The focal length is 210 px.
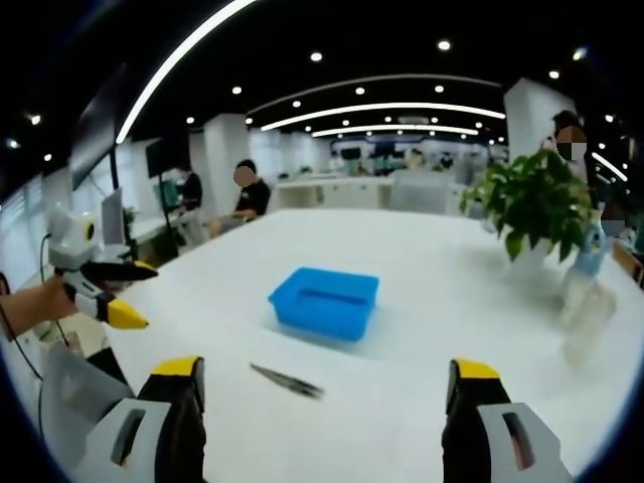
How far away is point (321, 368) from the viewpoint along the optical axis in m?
0.273

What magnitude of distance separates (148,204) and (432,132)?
248.76 inches

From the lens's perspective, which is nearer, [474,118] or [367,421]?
[367,421]

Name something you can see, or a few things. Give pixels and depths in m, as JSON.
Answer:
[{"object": "person", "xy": [248, 192], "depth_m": 2.094}, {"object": "tweezers", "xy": [286, 380], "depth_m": 0.255}, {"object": "container", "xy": [324, 299], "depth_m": 0.423}]

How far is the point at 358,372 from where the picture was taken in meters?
0.260

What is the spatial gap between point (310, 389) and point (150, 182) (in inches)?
173.79

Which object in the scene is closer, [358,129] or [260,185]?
[260,185]

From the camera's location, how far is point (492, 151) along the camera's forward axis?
3.389m

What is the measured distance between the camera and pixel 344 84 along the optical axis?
270.6 centimetres

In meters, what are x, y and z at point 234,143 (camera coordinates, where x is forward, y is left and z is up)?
(3.221, 1.622, 2.029)

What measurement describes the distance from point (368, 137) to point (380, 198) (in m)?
3.166

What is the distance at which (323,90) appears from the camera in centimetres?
293.7

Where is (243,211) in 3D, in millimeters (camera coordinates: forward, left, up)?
(2063, 847, 456)

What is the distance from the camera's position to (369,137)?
4721 mm

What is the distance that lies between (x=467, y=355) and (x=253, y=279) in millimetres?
499

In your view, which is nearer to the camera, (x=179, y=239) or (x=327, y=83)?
(x=179, y=239)

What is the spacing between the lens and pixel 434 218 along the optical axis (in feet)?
2.899

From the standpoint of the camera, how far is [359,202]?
2.598m
